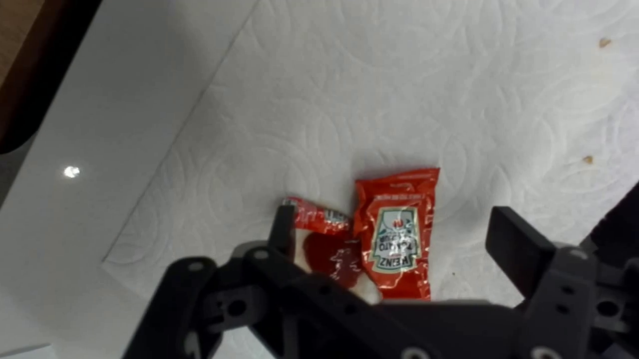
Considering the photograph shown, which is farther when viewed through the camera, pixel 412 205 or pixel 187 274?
pixel 412 205

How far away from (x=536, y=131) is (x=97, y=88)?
0.197m

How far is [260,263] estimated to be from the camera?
0.111m

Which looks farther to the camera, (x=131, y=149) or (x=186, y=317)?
(x=131, y=149)

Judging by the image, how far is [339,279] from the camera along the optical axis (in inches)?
7.06

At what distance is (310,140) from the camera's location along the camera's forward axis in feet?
0.547

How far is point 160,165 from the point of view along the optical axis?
173 millimetres

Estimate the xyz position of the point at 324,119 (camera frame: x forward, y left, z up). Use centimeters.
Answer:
(16.4, -0.1, 2.8)

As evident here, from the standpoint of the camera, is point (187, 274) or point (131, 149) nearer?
point (187, 274)

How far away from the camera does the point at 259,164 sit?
170mm

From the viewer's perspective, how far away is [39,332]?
20.0 cm

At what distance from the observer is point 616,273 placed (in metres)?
0.113

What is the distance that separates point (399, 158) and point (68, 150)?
155mm

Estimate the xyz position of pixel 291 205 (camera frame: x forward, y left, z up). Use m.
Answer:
(0.154, 0.013, -0.010)

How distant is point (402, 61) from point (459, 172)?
5.6 centimetres

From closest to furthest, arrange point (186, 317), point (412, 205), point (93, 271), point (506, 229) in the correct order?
point (186, 317), point (506, 229), point (412, 205), point (93, 271)

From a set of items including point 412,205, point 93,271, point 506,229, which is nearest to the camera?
point 506,229

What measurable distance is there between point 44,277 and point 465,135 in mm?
222

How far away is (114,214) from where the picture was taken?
0.591 feet

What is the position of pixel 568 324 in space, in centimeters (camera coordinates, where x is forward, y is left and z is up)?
(7.9, -5.3, -3.1)

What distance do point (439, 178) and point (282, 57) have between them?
0.291ft

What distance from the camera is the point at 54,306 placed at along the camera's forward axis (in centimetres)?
19.5

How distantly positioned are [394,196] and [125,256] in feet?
0.450
